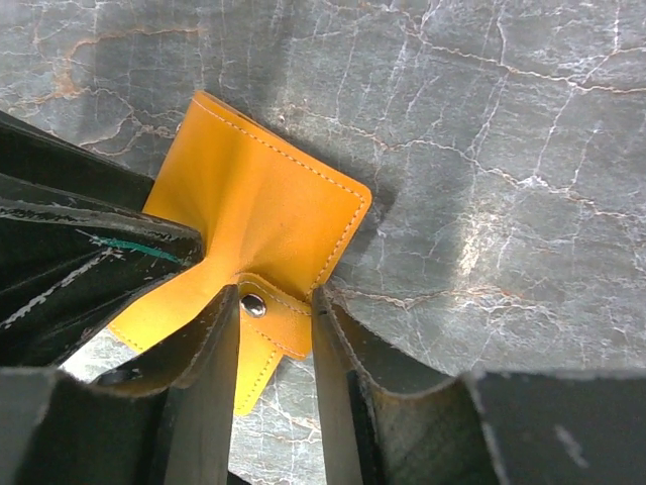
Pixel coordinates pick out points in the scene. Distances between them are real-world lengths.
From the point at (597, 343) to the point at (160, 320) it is 6.2 inches.
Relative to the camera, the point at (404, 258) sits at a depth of 6.3 inches.
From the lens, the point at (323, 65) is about 6.1 inches away.
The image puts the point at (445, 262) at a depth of 6.2 inches.
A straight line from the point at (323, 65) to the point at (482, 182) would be 2.7 inches long.
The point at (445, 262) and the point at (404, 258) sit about 0.6 inches from each other.
